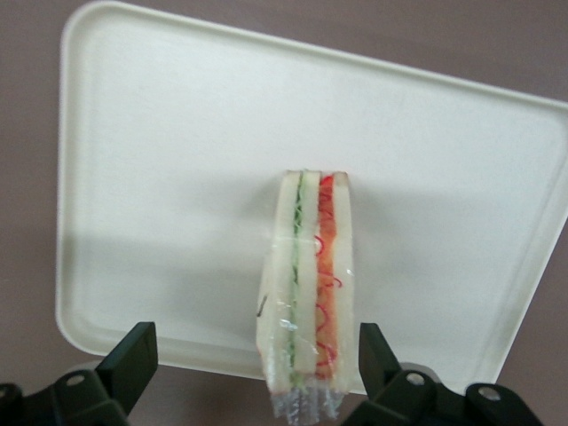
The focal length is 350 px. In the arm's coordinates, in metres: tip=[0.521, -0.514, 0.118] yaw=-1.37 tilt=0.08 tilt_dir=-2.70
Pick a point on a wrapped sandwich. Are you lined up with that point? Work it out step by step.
Wrapped sandwich: at (306, 284)
Where the gripper would land: (265, 269)
Error right in the picture ≈ 0.025 m
Error up in the picture ≈ 0.002 m
Picture right, in the arm's axes = (cos(yaw), sin(yaw)) = (cos(-1.37), sin(-1.37)) = (0.199, -0.980)
Picture up, in the arm's axes = (-sin(yaw), cos(yaw)) = (0.980, 0.199)
Move = error right * picture right + error up * picture up = 0.025 * (0.199, -0.980) + 0.002 * (0.980, 0.199) = (0.007, -0.024) m
New position = tip + move = (0.521, -0.514) + (0.007, -0.024) = (0.528, -0.538) m
Length of the move = sqrt(0.007^2 + (-0.024)^2) = 0.025 m
Lined up (within 0.02 m)? 0.025 >= 0.02, so no
